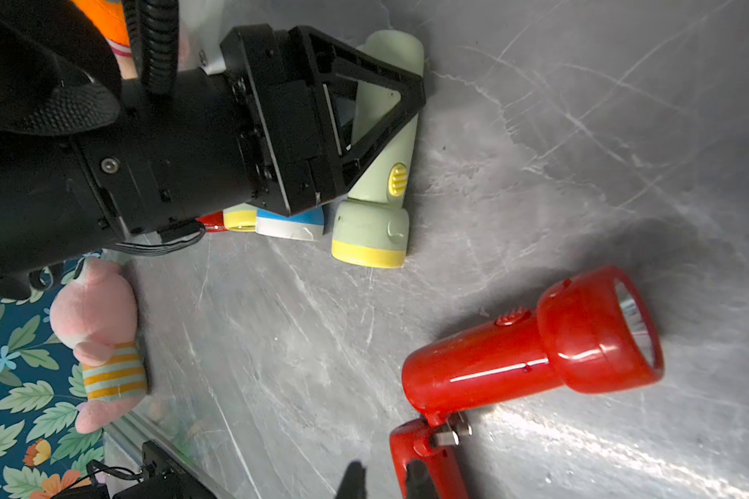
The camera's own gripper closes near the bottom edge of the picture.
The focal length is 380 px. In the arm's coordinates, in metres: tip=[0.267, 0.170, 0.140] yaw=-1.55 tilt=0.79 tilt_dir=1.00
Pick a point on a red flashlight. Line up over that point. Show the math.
Red flashlight: pixel (519, 357)
Spot straight below the gripper: (517, 380)
Offset right in the image ~ 0.001 m
Offset up in the image ~ 0.010 m
Image right, in the arm's axes = (cos(yaw), sin(yaw)) = (cos(-1.55), sin(-1.55)) = (0.021, -1.000)
Image up, in the arm's axes = (-sin(yaw), cos(yaw)) = (1.000, 0.021)
Move = offset right * image right + offset up * image up = 0.001 * (0.021, -1.000) + 0.010 * (1.000, 0.021) = (0.010, -0.001) m
Goal = tip + move = (0.267, 0.170) + (0.010, -0.001) = (0.277, 0.169) m
Distance to move = sqrt(0.010**2 + (-0.001)**2) = 0.010 m
Lined up already (within 0.02 m)? 0.010 < 0.02, so yes
